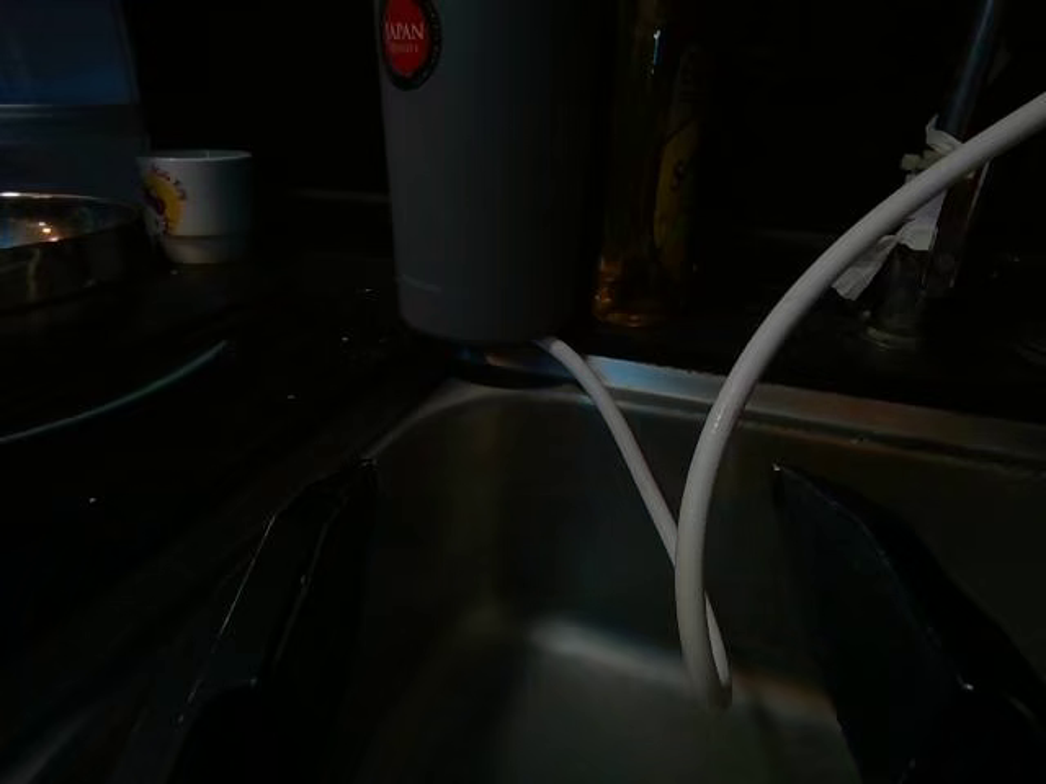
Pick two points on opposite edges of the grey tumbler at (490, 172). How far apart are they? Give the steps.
Physical span ≈ 11.4 cm
Edge pixels: (388, 172), (589, 172)
Span in pixels = 589 - 388 = 201 px
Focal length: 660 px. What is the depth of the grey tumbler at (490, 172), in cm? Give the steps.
Distance = focal length × physical span / span in pixels = 660 × 11.4 / 201 = 37.4 cm
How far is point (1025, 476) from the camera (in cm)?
32.9
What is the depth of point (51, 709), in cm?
19.3
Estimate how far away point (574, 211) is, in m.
0.38
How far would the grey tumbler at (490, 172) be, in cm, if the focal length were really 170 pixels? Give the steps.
Distance = focal length × physical span / span in pixels = 170 × 11.4 / 201 = 9.6 cm
